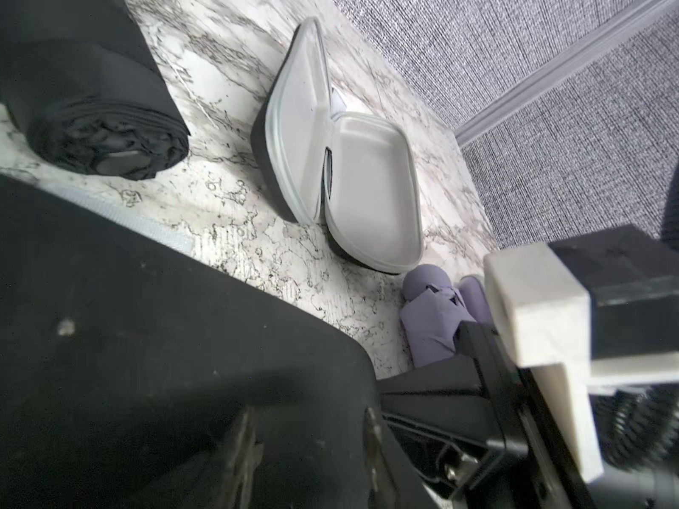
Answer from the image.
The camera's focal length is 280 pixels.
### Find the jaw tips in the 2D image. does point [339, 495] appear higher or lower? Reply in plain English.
Point [339, 495] is lower in the 2D image.

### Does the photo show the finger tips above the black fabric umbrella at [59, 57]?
No.

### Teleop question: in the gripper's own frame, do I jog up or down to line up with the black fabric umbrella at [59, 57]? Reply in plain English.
To aim directly at the black fabric umbrella at [59, 57], the end effector must shift, in its own frame, up.

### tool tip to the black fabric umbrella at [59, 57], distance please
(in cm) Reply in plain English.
The distance from the fingertips to the black fabric umbrella at [59, 57] is 14.4 cm.

